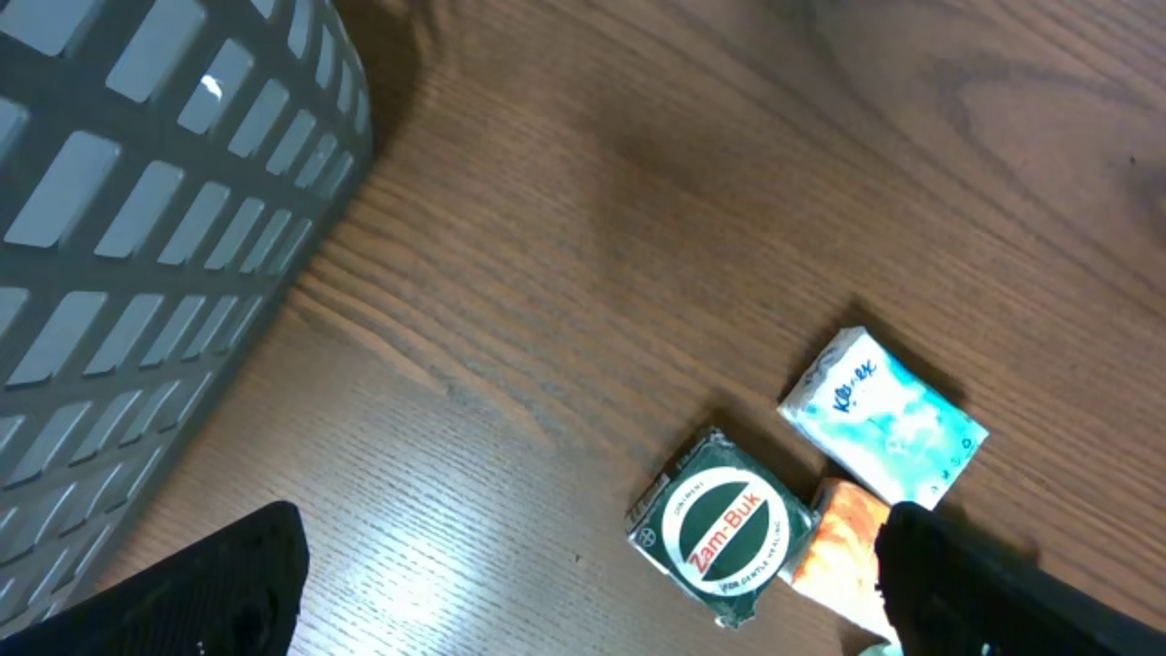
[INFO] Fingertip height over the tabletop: 19 cm
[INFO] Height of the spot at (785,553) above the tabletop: 3 cm
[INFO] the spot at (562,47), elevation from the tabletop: 0 cm
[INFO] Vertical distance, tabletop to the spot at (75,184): 16 cm
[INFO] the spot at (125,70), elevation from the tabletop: 16 cm
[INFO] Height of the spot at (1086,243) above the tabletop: 0 cm
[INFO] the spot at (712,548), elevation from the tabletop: 3 cm
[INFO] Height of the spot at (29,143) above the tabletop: 17 cm
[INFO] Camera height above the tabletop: 29 cm
